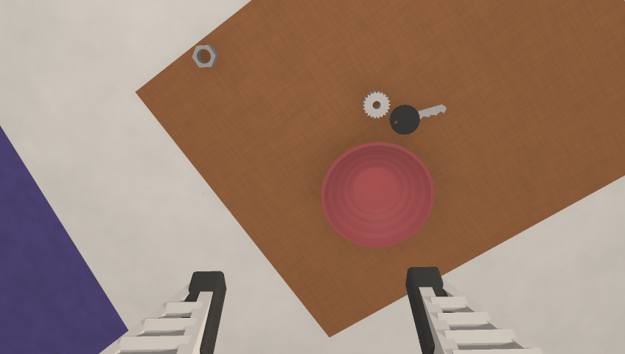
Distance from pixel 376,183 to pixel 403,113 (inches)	3
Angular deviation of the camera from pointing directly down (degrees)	18
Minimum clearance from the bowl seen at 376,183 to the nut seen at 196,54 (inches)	6
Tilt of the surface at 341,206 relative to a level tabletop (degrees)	35
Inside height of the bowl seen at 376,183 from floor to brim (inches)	1
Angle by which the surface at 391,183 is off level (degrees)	0
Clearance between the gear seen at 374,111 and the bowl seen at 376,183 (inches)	1
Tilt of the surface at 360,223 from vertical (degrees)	55
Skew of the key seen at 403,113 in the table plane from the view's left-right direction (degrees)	34
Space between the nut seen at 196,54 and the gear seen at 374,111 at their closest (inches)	6
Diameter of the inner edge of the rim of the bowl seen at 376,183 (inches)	4
